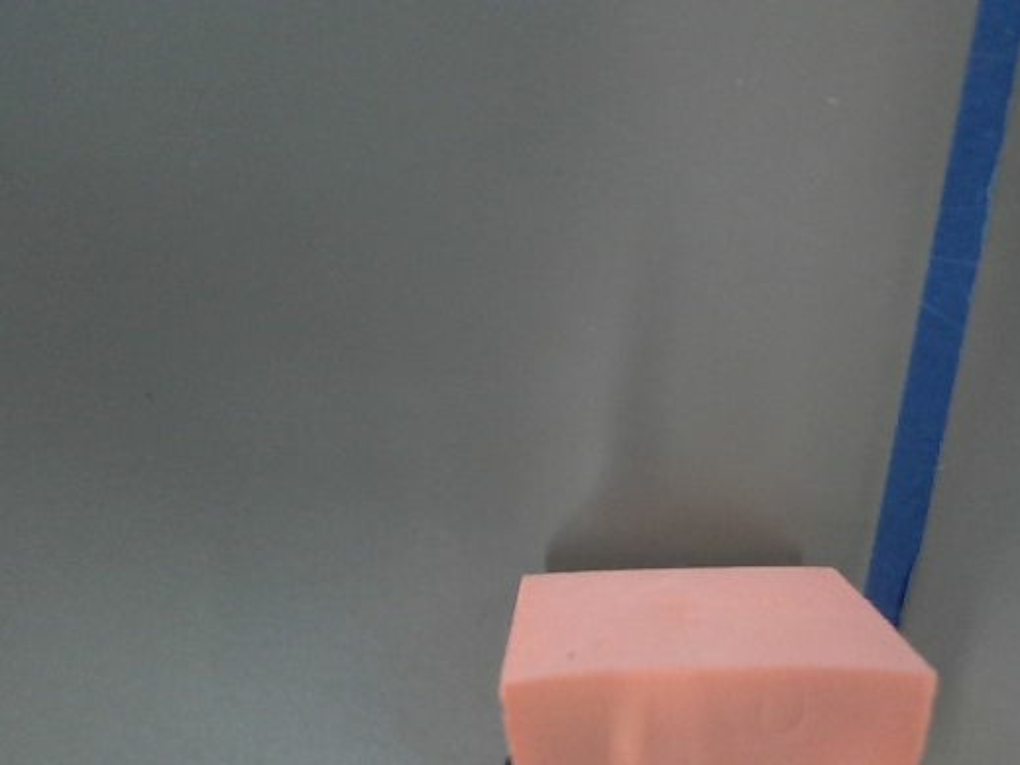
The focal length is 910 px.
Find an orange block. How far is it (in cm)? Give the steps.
Position in the image: (718, 726)
Opposite edges: (511, 756), (920, 756)
Size in the image = 920 - 511 = 409 px
Physical size ≈ 5.9 cm
Depth = focal length * physical size / size in the image = 910 * 5.9 / 409 = 13.1 cm
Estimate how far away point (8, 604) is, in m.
0.193
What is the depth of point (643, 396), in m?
0.185
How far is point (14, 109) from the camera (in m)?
0.175
